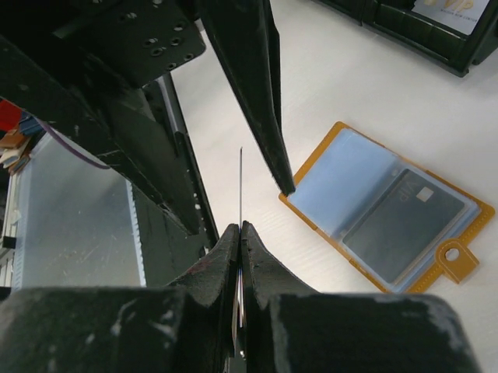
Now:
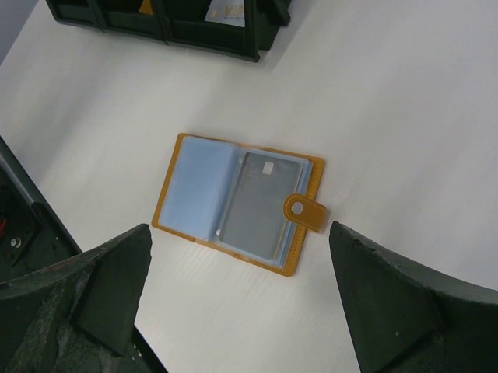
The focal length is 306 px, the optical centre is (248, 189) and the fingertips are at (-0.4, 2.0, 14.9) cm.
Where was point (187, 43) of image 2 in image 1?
[385, 32]
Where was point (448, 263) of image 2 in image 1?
out of view
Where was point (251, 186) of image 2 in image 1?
[398, 204]
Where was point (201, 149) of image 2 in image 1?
[356, 146]
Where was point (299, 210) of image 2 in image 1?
[453, 257]
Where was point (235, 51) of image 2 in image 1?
[441, 58]
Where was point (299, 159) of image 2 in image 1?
[466, 200]
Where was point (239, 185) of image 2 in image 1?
[385, 198]
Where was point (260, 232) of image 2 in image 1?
[389, 253]
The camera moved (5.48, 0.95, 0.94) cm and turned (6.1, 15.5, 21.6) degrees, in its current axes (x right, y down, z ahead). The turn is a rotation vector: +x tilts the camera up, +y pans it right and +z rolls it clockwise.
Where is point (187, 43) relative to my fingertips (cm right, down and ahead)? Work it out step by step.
In image 1: (385, 32)
Lens distortion: small
Corrected for the turn = (385, 32) rotated by (-6.1, -15.5, -21.6) degrees = (239, 57)
Parallax in x = 239 - 187 = 52 px
Pixels from centre = 239 - 248 = -9 px
Depth = (focal length * move right - pixels from centre * move ahead) / parallax = (306 * 5.48 - (-9) * 0.94) / 52 = (1676.88 - (-8.46)) / 52 = 1685.34 / 52 = 32.4 cm
Right of the camera ~ -6.6 cm
Down from the camera ~ -15.6 cm
From the fingertips = (right, down, depth) - fingertips = (-6.6, -15.6, 32.4) - (-0.4, 2.0, 14.9) = (-6.2, -17.6, 17.5) cm
Between the fingers? no
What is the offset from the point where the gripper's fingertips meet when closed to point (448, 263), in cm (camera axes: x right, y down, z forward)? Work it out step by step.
In image 1: out of view, so can't triangulate
Depth ~ 20.8 cm
Right of the camera ~ 13.8 cm
Down from the camera ~ 5.1 cm
From the fingertips = (right, down, depth) - fingertips = (13.8, 5.1, 20.8) - (-0.4, 2.0, 14.9) = (14.2, 3.1, 5.9) cm
Between the fingers? no
